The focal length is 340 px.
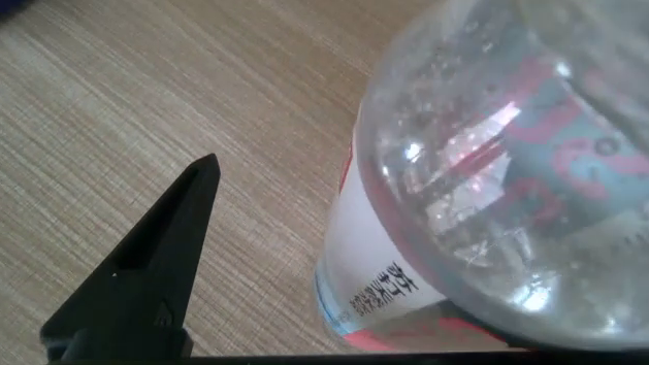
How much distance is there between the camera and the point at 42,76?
0.203 metres

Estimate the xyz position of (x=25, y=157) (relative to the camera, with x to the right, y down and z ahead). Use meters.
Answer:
(-0.169, -0.014, 0.187)

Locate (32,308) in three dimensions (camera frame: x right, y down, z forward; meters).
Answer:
(-0.145, 0.063, 0.165)

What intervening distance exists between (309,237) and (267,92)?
3.95 inches

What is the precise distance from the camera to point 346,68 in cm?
23.8

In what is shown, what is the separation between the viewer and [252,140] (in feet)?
0.695

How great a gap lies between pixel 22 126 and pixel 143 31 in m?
0.092

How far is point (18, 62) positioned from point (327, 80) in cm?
19.2

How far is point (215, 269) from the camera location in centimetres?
18.5

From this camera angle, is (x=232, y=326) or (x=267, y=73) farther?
(x=267, y=73)

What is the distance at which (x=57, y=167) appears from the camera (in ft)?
0.619

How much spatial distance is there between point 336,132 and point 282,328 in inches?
4.85

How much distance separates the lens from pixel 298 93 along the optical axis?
0.745 ft

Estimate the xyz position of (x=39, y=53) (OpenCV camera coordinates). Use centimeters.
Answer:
(-17.8, -8.1, 20.7)

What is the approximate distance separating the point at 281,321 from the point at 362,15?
22.0 cm

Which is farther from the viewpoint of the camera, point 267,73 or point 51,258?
point 267,73

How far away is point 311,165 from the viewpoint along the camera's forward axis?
213mm

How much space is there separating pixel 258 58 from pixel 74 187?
0.136 meters

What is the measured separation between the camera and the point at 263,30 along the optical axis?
0.236 m

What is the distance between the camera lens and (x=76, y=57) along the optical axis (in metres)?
0.210
